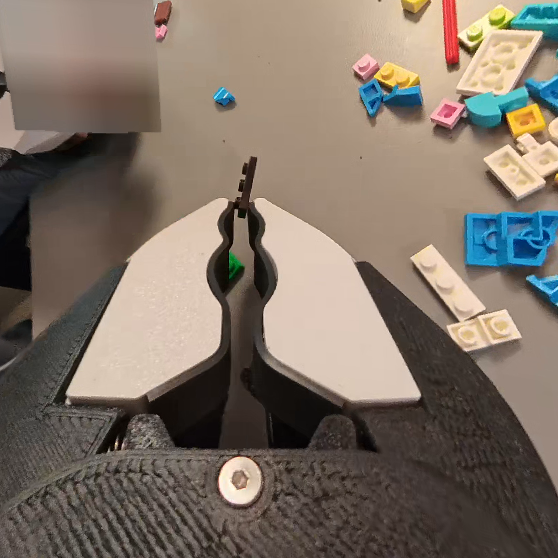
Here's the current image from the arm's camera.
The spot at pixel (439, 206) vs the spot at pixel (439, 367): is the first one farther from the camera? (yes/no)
yes

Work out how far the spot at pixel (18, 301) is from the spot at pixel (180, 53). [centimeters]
around 177.2 centimetres

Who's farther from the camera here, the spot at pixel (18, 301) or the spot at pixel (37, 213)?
the spot at pixel (18, 301)

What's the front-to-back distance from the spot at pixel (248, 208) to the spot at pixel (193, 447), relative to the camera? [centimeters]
around 3.8 centimetres

